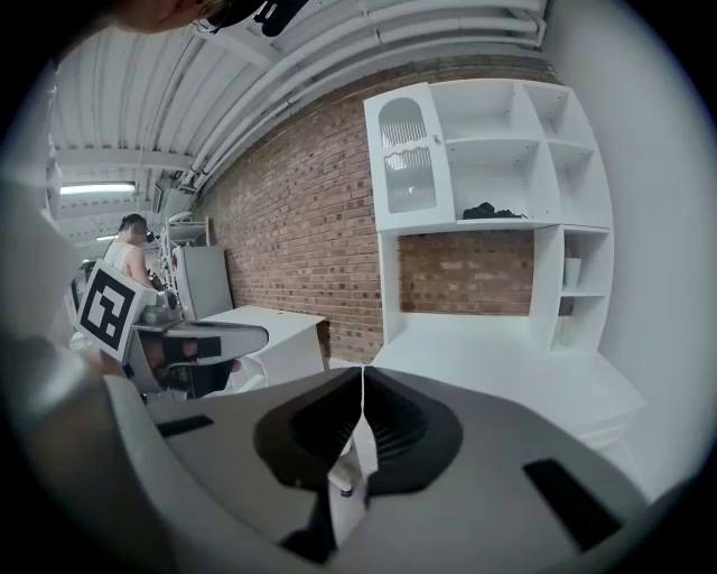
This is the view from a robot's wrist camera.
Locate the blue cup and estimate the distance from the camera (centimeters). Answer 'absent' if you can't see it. absent
